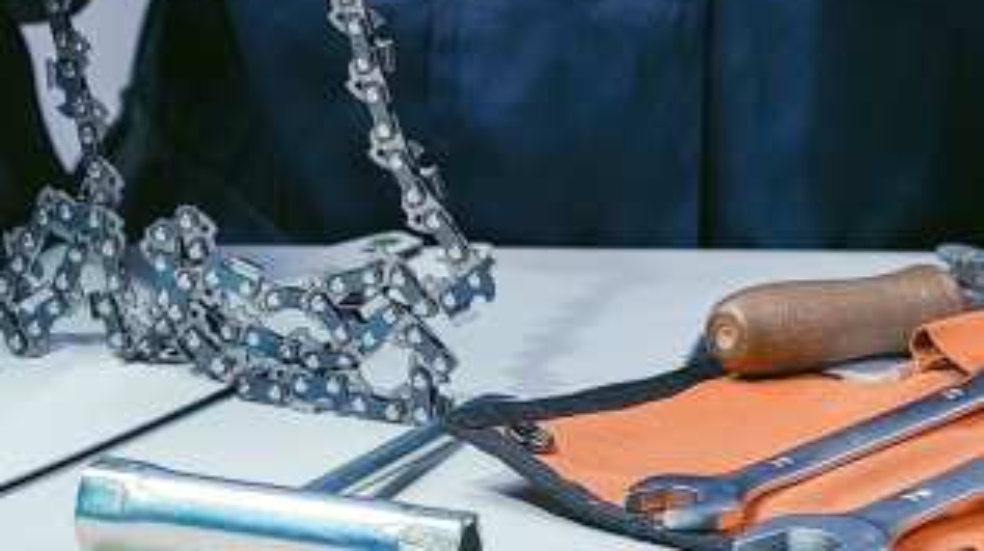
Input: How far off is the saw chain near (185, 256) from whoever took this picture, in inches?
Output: 44.7 inches.
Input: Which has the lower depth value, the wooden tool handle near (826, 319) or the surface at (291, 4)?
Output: Closer: the wooden tool handle near (826, 319)
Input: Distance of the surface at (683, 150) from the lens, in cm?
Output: Roughly 130.4 centimetres.
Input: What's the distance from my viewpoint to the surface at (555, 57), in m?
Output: Approximately 1.300 metres.
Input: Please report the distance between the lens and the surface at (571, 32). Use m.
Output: It's about 1.297 metres away.
